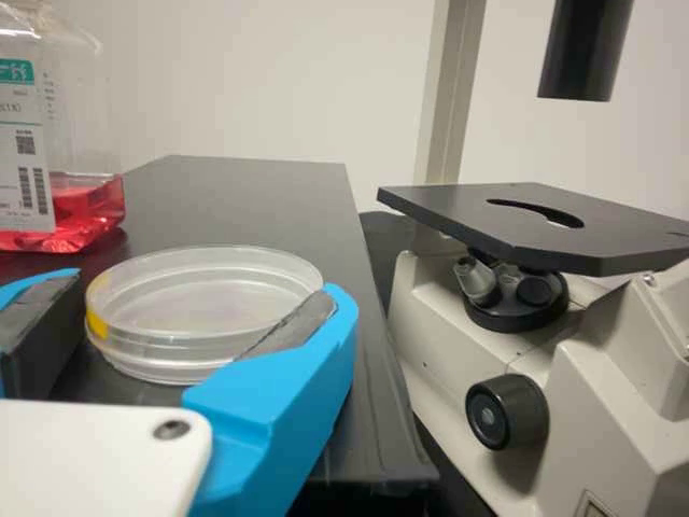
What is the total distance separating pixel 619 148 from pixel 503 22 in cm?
37.8

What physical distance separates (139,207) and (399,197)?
22.5 centimetres

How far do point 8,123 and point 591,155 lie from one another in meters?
1.10

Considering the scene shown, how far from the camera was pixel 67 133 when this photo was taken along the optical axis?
283 millimetres

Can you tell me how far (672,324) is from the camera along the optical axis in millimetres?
257

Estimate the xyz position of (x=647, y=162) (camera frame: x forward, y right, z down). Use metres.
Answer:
(1.062, 0.676, -0.214)

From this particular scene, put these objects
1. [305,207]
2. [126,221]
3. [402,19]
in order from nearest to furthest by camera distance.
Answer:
[126,221] < [305,207] < [402,19]

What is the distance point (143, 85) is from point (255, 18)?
293mm

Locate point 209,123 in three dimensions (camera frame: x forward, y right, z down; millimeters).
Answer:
(1076, -311, -307)

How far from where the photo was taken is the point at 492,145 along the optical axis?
3.574ft

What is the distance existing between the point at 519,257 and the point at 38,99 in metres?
0.29

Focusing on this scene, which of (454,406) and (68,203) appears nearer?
(68,203)

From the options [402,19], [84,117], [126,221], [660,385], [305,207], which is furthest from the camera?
[402,19]

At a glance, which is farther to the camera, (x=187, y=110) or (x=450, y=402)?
(x=187, y=110)

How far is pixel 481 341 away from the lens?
1.208 ft

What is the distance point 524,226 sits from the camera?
1.056ft

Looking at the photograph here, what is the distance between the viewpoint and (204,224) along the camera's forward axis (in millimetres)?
374

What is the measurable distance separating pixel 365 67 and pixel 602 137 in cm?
54.6

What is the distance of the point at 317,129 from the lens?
107.8cm

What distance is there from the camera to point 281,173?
22.71 inches

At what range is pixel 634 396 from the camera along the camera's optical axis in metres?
0.27

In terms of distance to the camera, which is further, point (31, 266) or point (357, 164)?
point (357, 164)

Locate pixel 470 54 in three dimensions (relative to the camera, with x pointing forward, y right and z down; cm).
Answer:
(45.3, 12.0, -19.5)
